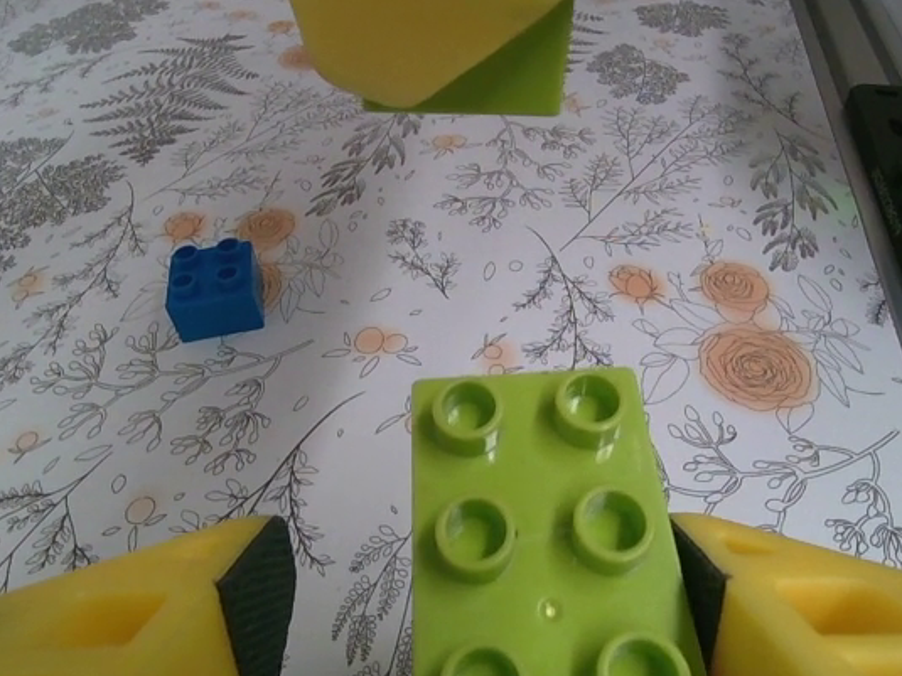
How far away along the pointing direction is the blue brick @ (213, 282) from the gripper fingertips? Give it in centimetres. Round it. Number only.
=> 15
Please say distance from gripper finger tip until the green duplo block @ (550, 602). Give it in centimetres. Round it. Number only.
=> 2
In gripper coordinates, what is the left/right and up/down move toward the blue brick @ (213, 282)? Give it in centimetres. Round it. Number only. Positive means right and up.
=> -9, -3
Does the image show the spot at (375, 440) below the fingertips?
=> no
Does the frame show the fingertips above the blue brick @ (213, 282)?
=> no
